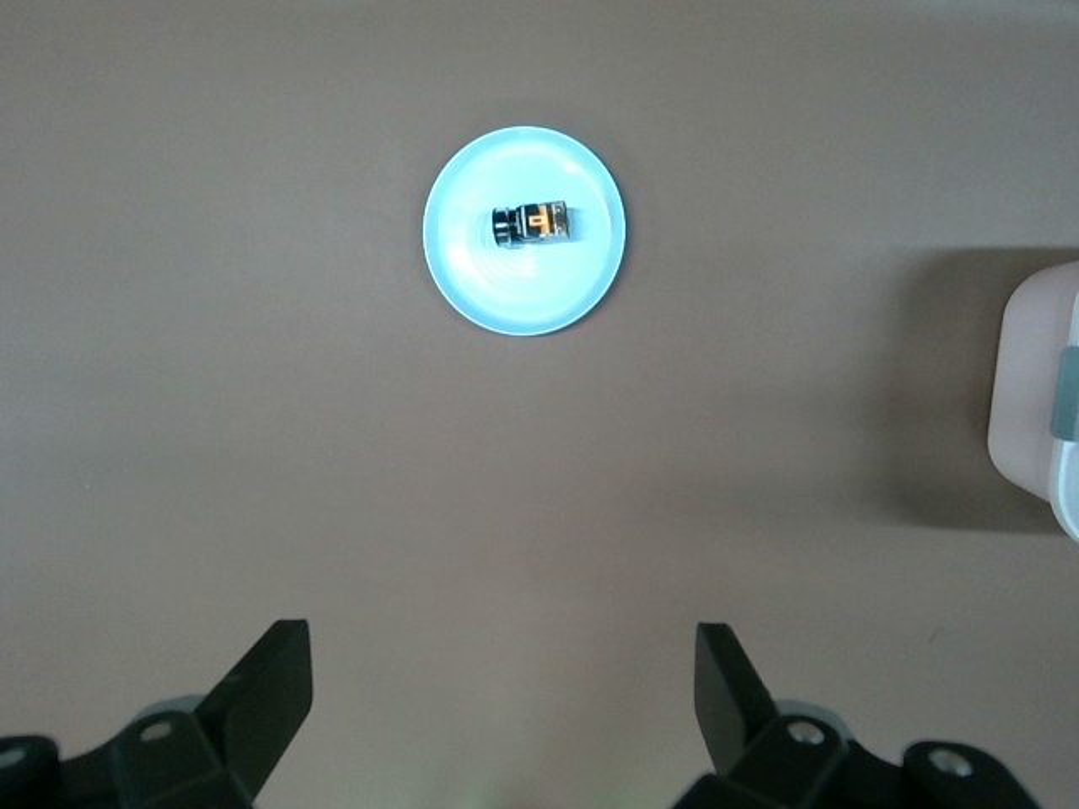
Question: Measure the width of the blue plate from the image. I need it in millimeters. Answer in a sentence.
Answer: I'd put it at 186 millimeters.

Question: Find the real distance, not the image one, between the blue plate at (488, 285) and the orange switch at (528, 225). I need it in millimeters. Tell me briefly.
Answer: Straight line: 73 millimeters.

Question: Work out how far the blue plate is from the camera's viewpoint. I need it in millimeters. Tell me briefly.
Answer: Somewhere near 616 millimeters.

Question: Work out how far the orange switch is from the camera's viewpoint. I need it in millimeters. Answer in a sentence.
Answer: That's 574 millimeters.

